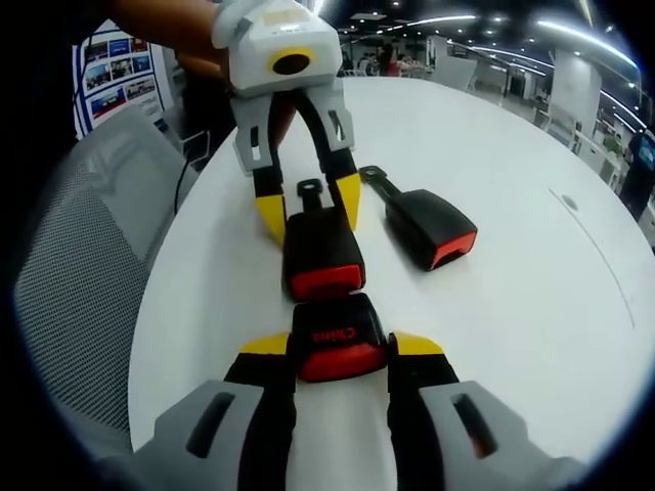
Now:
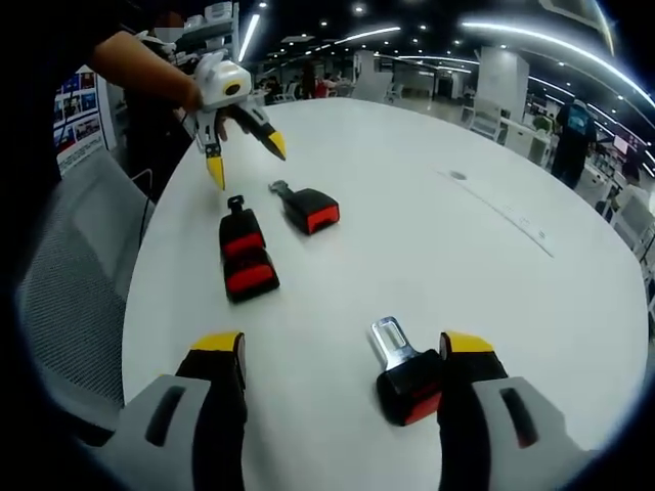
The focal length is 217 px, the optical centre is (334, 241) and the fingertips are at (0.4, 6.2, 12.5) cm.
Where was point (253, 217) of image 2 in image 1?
[346, 228]
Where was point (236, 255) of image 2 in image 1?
[315, 294]
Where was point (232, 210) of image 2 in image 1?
[305, 204]
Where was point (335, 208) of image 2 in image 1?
[472, 235]
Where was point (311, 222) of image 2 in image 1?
[440, 253]
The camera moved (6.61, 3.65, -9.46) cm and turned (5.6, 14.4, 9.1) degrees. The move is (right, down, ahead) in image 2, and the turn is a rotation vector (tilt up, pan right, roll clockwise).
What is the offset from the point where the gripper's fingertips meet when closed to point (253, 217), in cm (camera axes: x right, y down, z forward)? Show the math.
Match in image 1: (346, 228)
Lens distortion: too large to triangulate
Depth ≈ 24.1 cm
Right of the camera ≈ -9.5 cm
Down from the camera ≈ -2.9 cm
From the fingertips = (right, down, depth) − fingertips = (-9.5, -2.9, 24.1) − (0.4, 6.2, 12.5) = (-9.9, -9.1, 11.6) cm
Between the fingers? no
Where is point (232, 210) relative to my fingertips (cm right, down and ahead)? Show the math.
Match in image 1: (305, 204)
Lens distortion: too large to triangulate
Depth ≈ 30.1 cm
Right of the camera ≈ -15.4 cm
Down from the camera ≈ -4.8 cm
From the fingertips = (right, down, depth) − fingertips = (-15.4, -4.8, 30.1) − (0.4, 6.2, 12.5) = (-15.8, -11.0, 17.6) cm
Between the fingers? no
